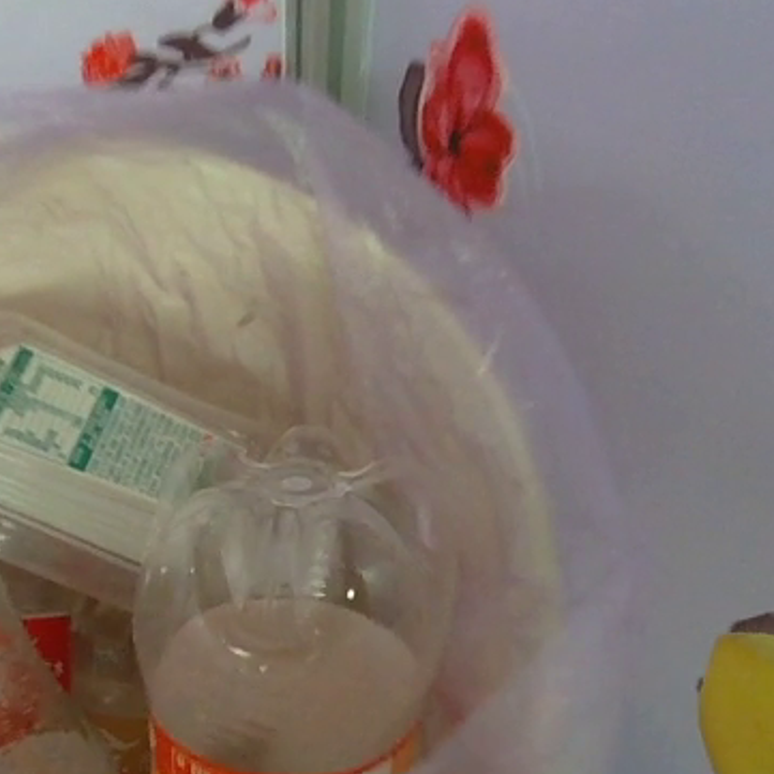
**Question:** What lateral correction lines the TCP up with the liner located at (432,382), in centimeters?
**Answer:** Right by 3.4 cm

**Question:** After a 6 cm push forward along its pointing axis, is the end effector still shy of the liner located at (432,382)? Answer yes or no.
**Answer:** Yes

